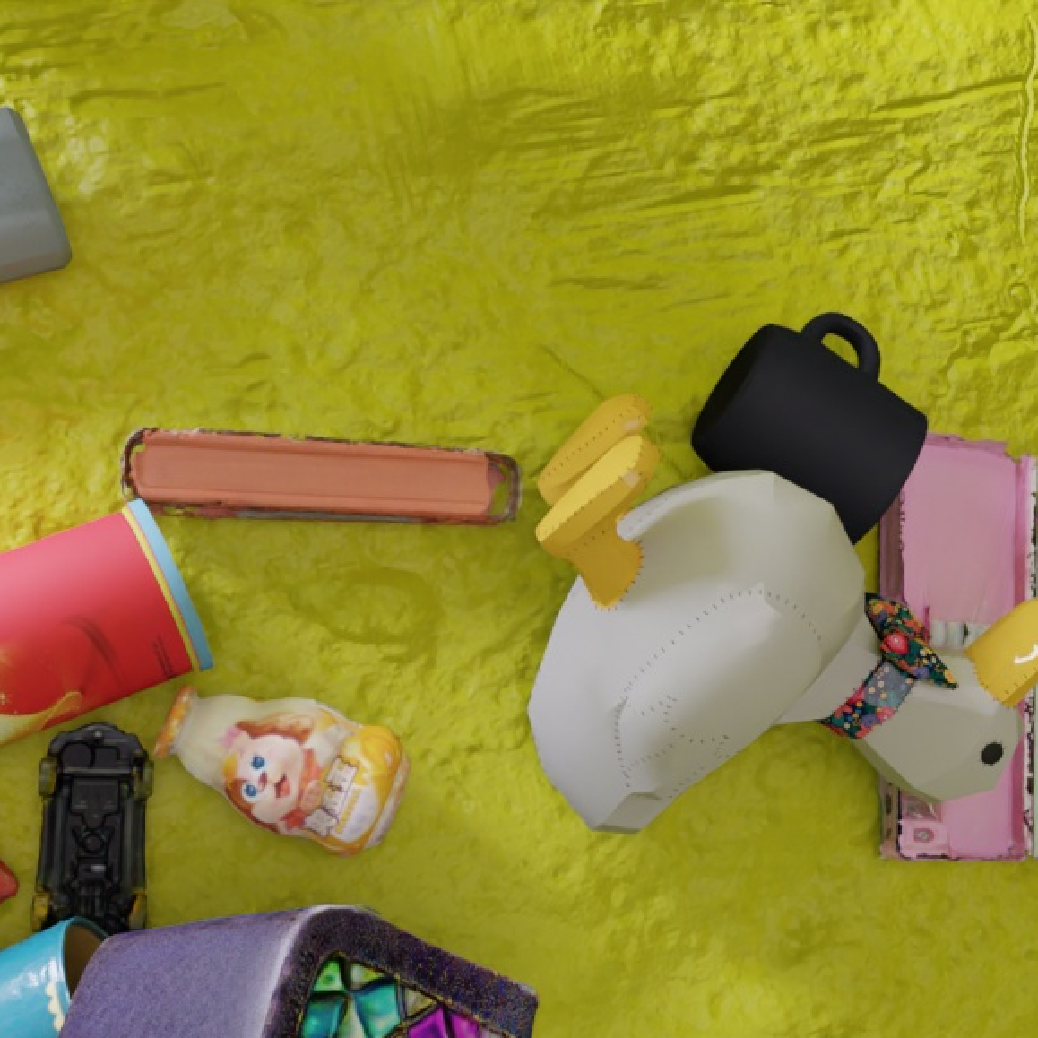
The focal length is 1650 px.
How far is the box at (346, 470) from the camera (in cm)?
77.6
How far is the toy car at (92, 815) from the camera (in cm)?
73.5
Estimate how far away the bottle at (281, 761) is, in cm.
75.0
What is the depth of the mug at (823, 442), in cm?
84.7
